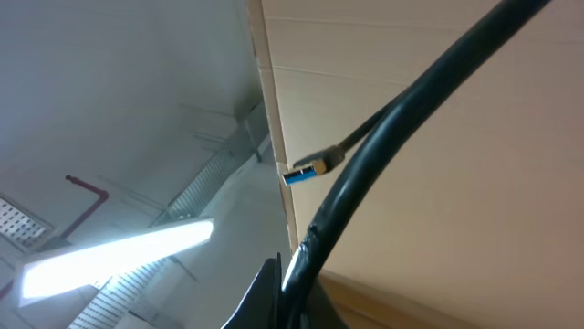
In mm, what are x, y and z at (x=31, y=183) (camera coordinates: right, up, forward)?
(-1556, -117, 1769)

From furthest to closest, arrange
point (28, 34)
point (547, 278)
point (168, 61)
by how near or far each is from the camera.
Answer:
point (168, 61), point (28, 34), point (547, 278)

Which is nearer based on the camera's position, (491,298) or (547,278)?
(547,278)

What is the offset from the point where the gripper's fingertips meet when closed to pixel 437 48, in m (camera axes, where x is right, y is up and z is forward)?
(0.219, 0.204, 0.338)

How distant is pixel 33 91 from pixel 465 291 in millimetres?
2251

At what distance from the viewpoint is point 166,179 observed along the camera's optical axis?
2.379 m

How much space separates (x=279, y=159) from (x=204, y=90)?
83.42 inches

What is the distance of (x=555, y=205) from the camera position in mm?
509

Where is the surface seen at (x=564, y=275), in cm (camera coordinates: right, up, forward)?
(55.8, -22.6, 59.5)

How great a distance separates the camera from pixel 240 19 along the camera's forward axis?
257.3 centimetres

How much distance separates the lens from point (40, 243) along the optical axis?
1494mm

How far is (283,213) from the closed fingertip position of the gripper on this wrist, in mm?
2763

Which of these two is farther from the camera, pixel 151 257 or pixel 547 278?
pixel 151 257

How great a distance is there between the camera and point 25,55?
1601 millimetres

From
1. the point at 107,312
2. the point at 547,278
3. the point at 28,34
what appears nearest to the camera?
the point at 547,278

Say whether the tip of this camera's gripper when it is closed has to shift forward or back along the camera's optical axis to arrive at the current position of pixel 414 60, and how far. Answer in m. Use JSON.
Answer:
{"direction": "forward", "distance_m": 0.365}

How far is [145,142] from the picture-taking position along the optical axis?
7.717 feet

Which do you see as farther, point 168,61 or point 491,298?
point 168,61

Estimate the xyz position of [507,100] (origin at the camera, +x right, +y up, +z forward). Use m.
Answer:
(0.327, 0.094, 0.438)

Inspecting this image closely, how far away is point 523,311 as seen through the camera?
0.714 meters

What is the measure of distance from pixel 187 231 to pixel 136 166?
73.5 centimetres

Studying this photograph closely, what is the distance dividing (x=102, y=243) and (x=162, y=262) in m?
0.749

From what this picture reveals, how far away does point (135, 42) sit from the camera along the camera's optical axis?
207.7 centimetres

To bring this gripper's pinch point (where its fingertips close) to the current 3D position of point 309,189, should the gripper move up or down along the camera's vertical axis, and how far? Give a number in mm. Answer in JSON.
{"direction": "down", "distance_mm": 34}

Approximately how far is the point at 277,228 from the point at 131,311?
50.24 inches

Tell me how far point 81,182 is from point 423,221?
211.6cm

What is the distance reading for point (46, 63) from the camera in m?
1.689
